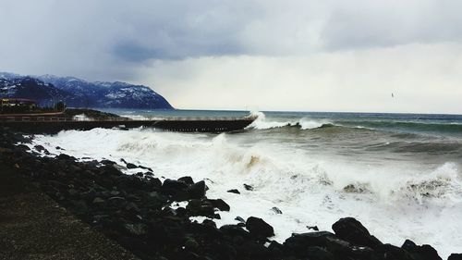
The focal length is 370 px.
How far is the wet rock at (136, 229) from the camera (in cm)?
599.2
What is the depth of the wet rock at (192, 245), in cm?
585.5
